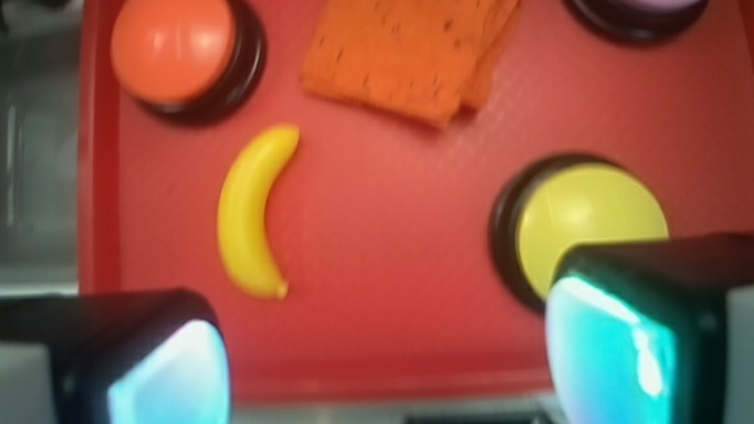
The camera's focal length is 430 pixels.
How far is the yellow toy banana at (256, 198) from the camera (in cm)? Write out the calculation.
Real size ≈ 8.6 cm
Endpoints: (249, 294), (261, 132)
Apparent size = √((261 - 249)² + (294 - 132)²) = 162 px
Distance = focal length · real size / apparent size = 430 · 8.6 / 162 = 22.8 cm
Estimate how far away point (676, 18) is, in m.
0.220
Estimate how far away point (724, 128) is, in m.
0.233
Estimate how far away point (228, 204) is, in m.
0.222
